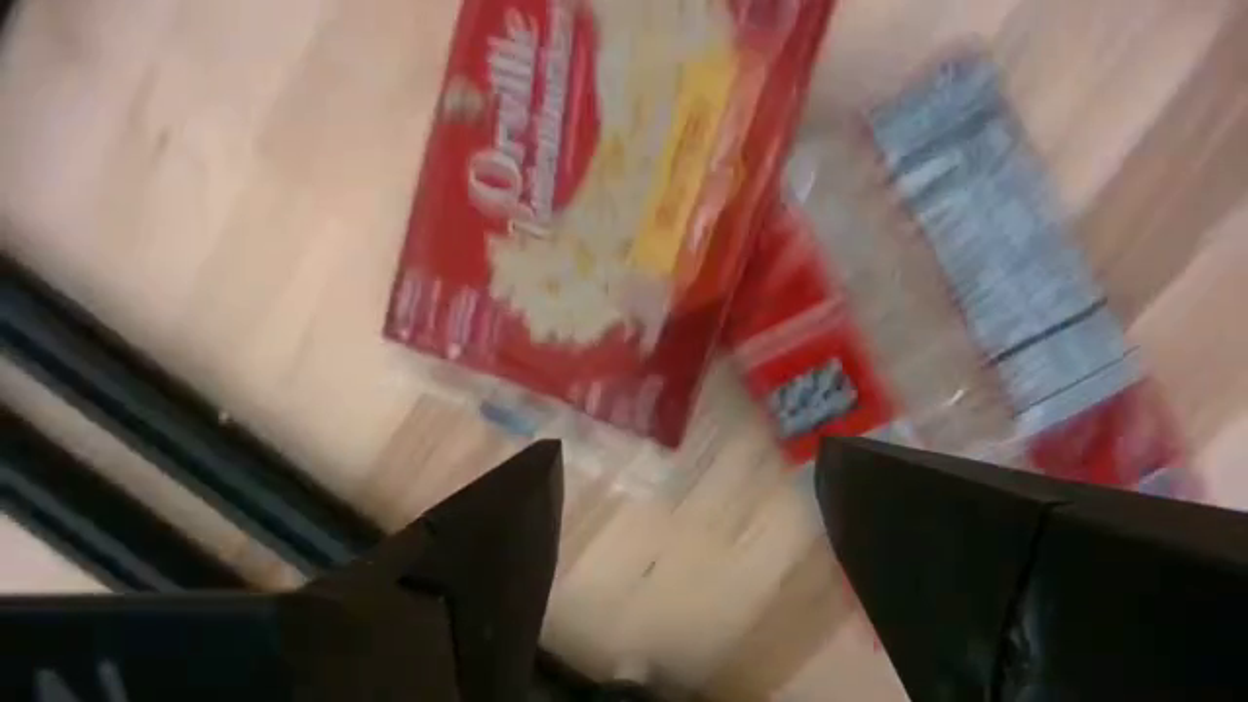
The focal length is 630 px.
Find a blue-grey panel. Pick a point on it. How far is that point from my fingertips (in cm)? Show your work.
Where the fingertips would meet: at (688, 468), depth ≈ 11.0 cm
Blue-grey panel: at (985, 293), depth ≈ 19.2 cm
Ahead = object depth - fingertip depth = 19.2 - 11.0 = 8.2 cm
Right of the fingertips ≈ 9.9 cm
Down from the fingertips ≈ -3.9 cm
Straight-line distance = √(ahead² + right² + down²) = √(8.2² + 9.9² + (-3.9)²) = 13.4 cm
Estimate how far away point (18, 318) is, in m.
0.215
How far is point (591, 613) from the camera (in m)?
0.213
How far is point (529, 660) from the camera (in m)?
0.088
